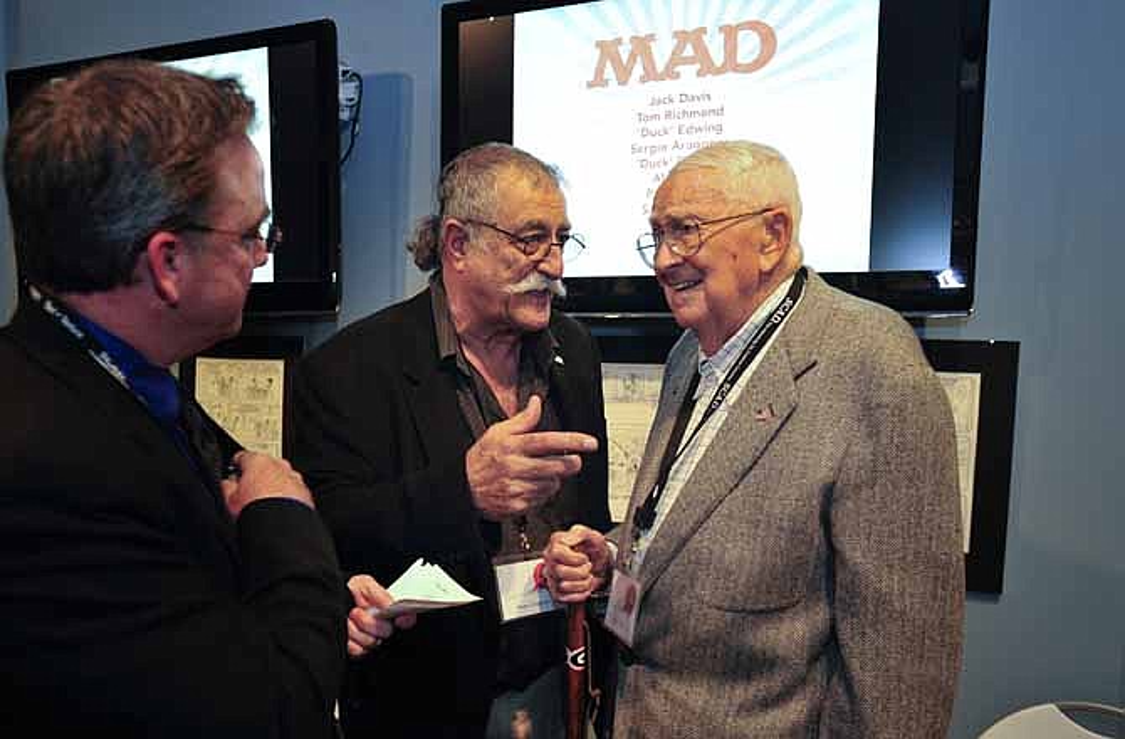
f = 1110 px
(1) Check the length of the name badge at x=623, y=607.
Solution: approx. 0.09 metres
(2) Could you tell me how long the eyeglasses at x=685, y=235 is in the real world?
Solution: approx. 0.18 metres
(3) How long does the picture frame at x=949, y=370 measure from end to end?
Solution: approx. 0.62 metres
(4) Before the grasp: does the id badge holder at x=523, y=587 fit within a 0.05 metres grip aperture? True or false?
Solution: false
(5) Distance of the eyeglasses at x=685, y=235 from the lens?
Solution: approx. 1.38 metres
(6) Tell me the distance from the camera to the name badge at x=623, y=607.
Solution: approx. 1.35 metres
